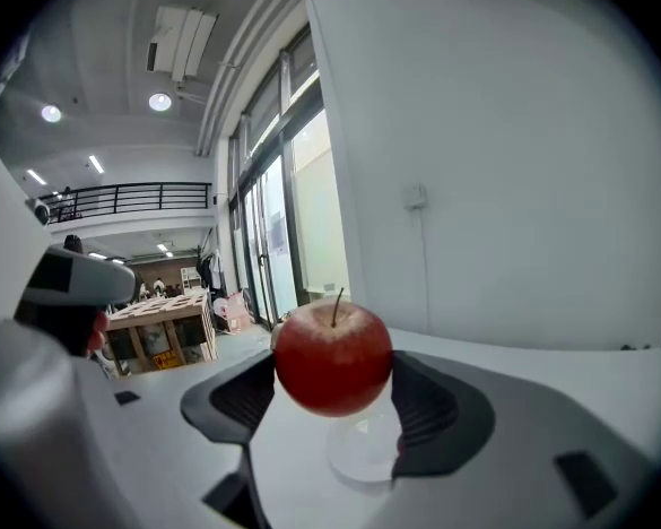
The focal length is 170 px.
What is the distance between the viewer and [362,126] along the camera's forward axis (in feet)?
2.213

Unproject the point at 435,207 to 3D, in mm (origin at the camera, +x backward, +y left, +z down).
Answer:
(-519, -363, -197)

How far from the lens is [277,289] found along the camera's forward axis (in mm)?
2206

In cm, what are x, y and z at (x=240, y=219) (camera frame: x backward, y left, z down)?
(-294.2, 169.8, -83.6)

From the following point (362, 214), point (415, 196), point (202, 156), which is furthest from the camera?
point (202, 156)

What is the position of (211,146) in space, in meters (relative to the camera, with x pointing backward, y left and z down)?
(-3.680, 3.361, -3.330)

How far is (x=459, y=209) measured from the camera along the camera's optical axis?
462 millimetres

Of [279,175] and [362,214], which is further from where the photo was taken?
[279,175]

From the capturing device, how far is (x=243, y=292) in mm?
3411

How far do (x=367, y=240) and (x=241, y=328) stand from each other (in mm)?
2947

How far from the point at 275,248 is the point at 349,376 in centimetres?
214.1

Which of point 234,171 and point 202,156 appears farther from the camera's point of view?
point 202,156

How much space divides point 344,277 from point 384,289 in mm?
613

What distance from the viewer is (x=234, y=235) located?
11.515 feet

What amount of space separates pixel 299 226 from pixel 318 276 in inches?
21.50

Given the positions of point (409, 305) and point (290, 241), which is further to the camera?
point (290, 241)

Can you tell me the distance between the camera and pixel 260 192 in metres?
2.209

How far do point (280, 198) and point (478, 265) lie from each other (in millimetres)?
1925

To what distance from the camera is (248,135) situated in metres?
2.701

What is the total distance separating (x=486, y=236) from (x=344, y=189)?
2.047 feet

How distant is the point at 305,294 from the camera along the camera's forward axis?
5.670ft

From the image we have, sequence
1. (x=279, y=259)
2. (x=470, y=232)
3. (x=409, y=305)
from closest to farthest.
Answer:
1. (x=470, y=232)
2. (x=409, y=305)
3. (x=279, y=259)

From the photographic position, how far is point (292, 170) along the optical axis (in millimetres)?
1681
